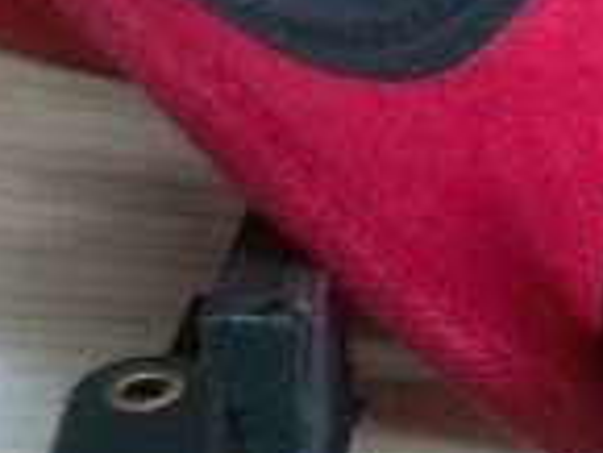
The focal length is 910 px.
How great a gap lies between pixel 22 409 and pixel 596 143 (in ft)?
0.323

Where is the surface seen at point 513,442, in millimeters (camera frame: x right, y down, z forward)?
(32, 32, 132)

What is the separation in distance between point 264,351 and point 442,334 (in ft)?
0.085

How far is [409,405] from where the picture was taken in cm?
13.1

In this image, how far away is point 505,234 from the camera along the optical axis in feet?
0.408

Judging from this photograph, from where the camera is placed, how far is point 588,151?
14.8cm

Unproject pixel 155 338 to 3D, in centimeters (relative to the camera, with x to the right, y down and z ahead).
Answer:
(-1.9, 1.5, 12.6)

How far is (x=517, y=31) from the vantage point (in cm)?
15.6

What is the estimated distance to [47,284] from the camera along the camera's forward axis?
125 mm

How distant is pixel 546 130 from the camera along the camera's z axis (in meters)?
0.146

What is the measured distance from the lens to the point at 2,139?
0.428 feet

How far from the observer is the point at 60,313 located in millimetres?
124

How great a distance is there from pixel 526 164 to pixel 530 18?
3.4cm

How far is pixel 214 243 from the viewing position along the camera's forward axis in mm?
132

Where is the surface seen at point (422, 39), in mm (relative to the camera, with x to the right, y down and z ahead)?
(20, -30, 145)
